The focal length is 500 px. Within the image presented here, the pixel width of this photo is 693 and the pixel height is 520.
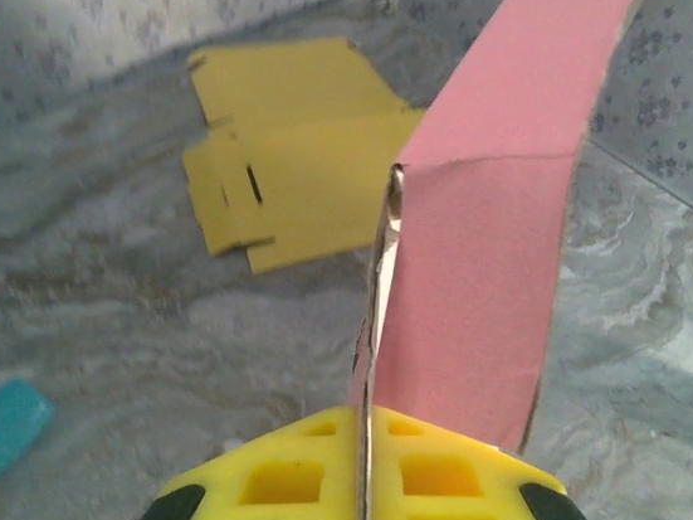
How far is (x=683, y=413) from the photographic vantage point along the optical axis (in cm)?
44.5

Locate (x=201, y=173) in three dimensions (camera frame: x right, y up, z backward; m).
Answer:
(-0.146, 0.088, -0.497)

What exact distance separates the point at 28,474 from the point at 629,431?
0.474 m

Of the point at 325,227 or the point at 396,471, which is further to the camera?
the point at 325,227

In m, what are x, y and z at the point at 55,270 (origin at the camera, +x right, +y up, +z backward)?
(-0.255, -0.009, -0.433)

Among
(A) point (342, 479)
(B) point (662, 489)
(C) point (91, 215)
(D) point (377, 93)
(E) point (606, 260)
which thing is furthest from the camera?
(D) point (377, 93)

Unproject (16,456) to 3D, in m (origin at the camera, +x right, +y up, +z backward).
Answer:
(-0.232, -0.138, -0.349)

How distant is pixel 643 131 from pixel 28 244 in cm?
76.4

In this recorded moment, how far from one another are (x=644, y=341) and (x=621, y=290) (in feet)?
0.193

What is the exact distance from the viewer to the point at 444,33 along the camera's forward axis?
823mm

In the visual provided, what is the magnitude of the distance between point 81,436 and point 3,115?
1.234ft

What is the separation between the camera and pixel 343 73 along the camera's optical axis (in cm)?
64.0

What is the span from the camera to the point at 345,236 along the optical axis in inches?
19.39

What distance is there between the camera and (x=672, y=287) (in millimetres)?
528

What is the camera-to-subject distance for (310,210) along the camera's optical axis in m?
0.495

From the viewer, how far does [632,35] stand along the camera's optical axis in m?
0.629

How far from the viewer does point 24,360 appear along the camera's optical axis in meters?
0.386

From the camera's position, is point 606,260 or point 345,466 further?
point 606,260

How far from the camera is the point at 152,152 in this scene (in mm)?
527

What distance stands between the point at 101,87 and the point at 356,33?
1.180 feet

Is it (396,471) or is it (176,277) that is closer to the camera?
(396,471)

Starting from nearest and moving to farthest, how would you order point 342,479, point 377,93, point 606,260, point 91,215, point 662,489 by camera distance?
point 342,479, point 662,489, point 91,215, point 606,260, point 377,93

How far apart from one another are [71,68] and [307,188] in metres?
0.309
